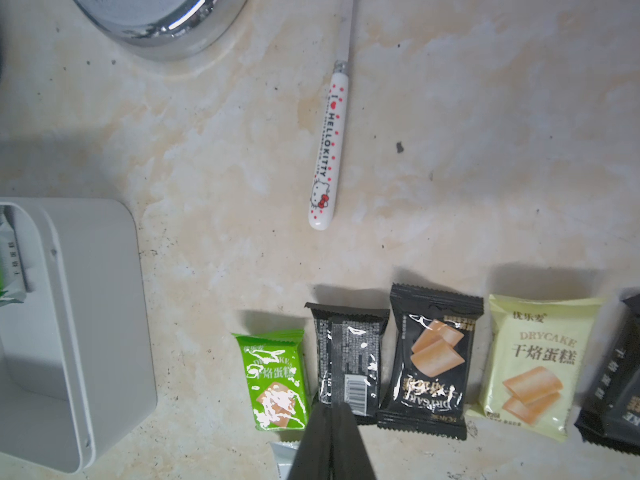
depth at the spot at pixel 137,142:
20.7 cm
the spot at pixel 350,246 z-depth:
17.4 cm
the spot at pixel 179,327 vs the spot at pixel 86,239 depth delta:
3.9 cm
